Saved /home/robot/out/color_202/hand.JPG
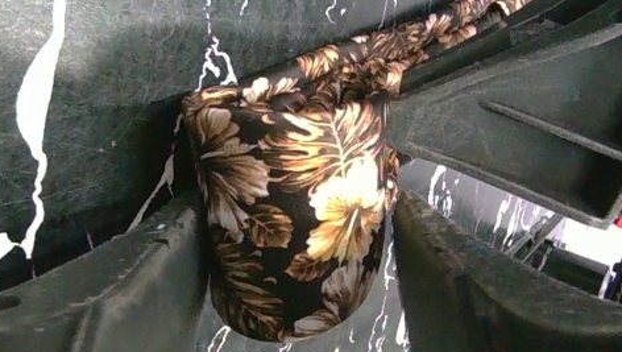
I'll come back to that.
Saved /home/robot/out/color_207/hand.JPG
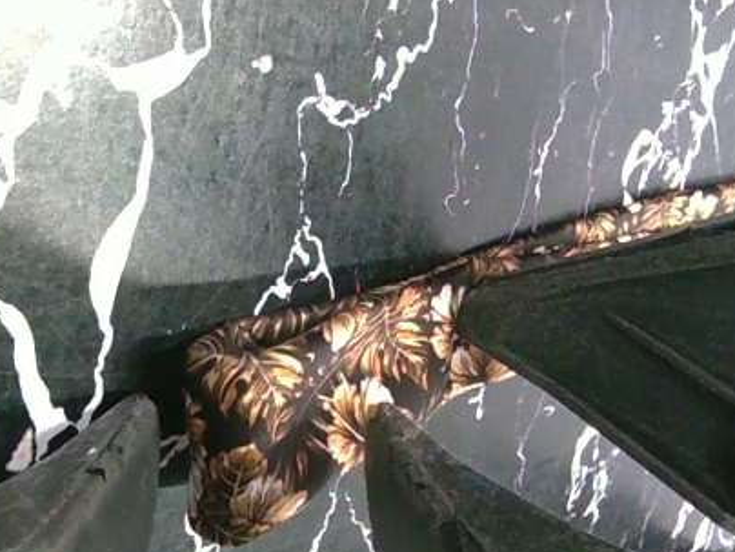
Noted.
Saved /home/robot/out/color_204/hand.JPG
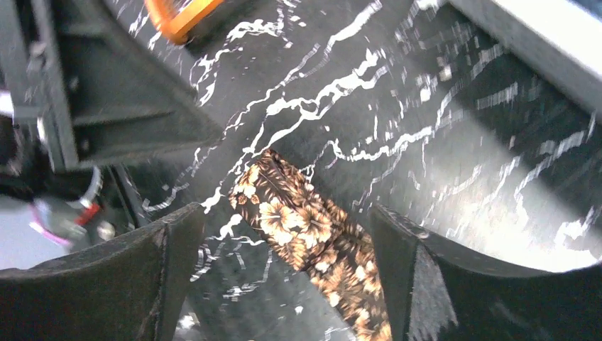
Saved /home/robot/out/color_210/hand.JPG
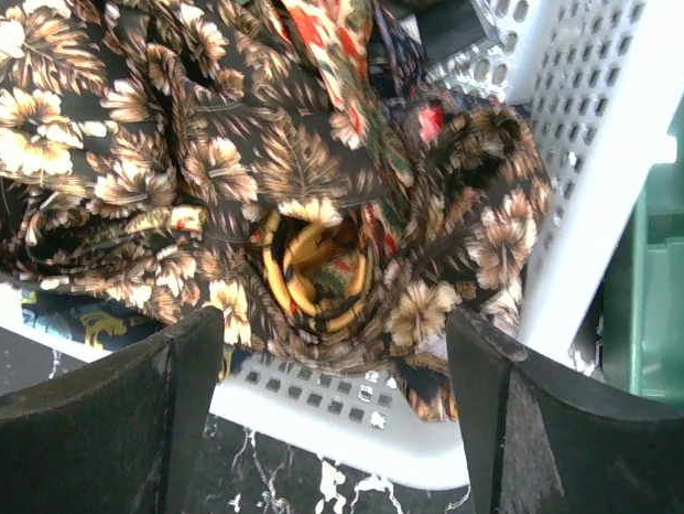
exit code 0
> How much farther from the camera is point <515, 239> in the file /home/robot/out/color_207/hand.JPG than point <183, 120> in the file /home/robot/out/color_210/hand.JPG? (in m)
0.071 metres
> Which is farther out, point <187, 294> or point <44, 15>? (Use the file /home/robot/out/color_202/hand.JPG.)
Point <187, 294>
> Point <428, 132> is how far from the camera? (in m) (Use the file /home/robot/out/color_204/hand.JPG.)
0.231 metres
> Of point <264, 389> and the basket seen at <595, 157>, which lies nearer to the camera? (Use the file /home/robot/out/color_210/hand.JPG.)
The basket seen at <595, 157>
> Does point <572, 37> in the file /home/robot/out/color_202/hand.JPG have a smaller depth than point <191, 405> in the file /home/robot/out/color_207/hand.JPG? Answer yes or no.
No
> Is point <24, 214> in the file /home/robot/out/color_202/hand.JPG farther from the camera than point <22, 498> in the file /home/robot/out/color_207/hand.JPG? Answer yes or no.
Yes
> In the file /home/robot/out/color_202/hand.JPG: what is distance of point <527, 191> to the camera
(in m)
0.182 metres
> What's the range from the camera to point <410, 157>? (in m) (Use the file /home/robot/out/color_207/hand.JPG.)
0.186 metres
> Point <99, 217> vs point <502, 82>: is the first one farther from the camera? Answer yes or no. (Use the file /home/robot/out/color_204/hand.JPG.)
Yes
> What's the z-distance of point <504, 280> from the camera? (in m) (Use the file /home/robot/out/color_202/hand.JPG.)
0.087 metres
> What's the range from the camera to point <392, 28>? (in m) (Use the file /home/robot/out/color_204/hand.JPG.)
0.258 metres
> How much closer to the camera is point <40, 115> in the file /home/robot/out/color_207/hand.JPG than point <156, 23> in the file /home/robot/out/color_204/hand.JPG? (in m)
0.209 metres
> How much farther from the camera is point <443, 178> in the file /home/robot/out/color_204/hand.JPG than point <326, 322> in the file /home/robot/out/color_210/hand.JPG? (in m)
0.051 metres
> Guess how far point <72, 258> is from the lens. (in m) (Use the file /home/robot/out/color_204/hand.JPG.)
0.082 metres
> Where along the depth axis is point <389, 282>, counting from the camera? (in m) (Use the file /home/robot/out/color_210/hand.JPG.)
0.169 metres
